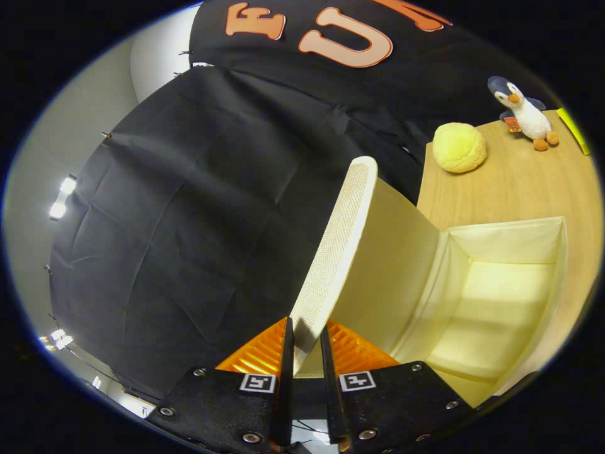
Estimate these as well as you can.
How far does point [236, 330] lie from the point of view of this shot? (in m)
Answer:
0.625
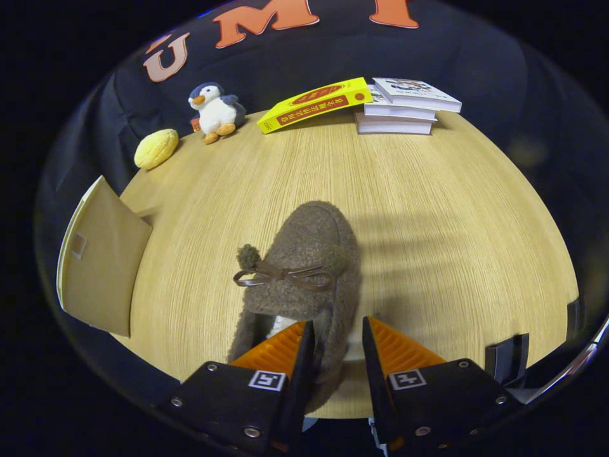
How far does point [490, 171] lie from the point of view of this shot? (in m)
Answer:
0.246
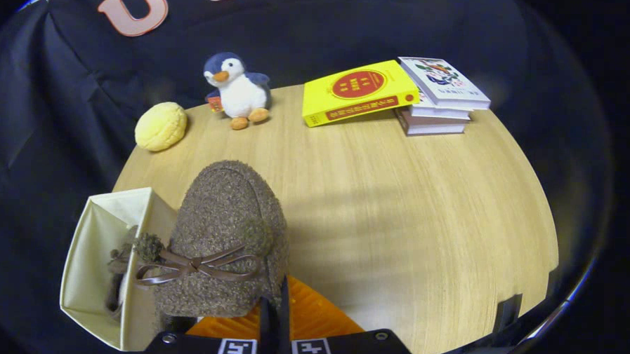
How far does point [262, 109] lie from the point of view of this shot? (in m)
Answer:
0.533
